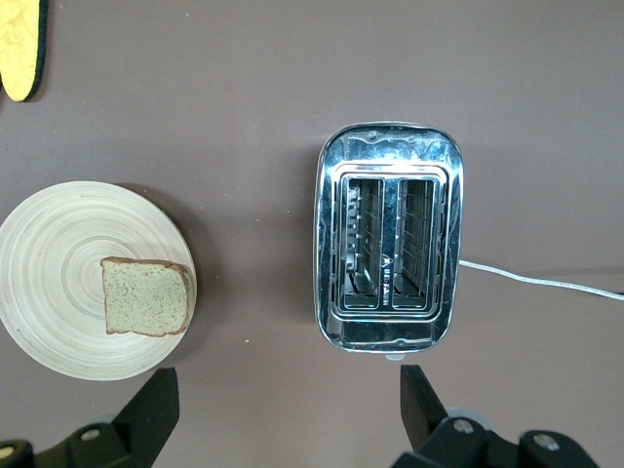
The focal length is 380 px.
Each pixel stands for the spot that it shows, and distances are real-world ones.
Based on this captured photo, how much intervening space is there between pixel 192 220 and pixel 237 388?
28.4 centimetres

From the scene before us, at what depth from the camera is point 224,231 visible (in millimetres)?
578

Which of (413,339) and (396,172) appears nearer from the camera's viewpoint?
(396,172)

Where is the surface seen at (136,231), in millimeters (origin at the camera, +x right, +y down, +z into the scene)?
(-263, -6, 556)

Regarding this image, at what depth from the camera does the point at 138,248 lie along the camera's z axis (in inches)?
22.21

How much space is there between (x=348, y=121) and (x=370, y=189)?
0.166 meters

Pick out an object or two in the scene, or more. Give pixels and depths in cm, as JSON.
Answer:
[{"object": "toaster", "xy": [389, 250], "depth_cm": 39.9}]

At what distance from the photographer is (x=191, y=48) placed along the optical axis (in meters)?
0.538

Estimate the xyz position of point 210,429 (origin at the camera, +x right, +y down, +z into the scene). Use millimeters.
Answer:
(-175, 326, 630)

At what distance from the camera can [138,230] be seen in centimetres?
55.5

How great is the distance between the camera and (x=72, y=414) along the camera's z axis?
627 mm

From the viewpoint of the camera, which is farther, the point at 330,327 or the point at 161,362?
the point at 161,362

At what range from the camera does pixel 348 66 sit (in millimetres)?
542

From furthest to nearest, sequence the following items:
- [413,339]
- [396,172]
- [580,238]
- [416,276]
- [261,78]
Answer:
[580,238] > [261,78] > [416,276] > [413,339] > [396,172]

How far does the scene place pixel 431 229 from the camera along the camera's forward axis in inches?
15.87

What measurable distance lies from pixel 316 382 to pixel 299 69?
1.596ft

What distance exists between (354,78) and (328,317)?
34.5 centimetres

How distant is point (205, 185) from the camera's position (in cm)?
56.8
